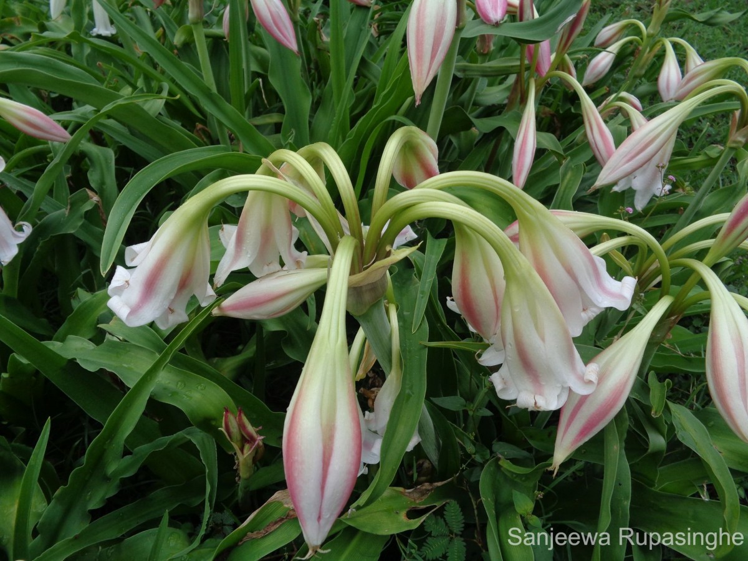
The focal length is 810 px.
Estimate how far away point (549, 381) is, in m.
0.403
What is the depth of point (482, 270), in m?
0.423
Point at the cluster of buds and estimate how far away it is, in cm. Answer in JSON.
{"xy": [243, 441], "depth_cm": 57.2}
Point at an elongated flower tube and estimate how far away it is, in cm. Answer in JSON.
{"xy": [323, 418], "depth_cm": 36.1}
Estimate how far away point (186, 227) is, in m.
0.399
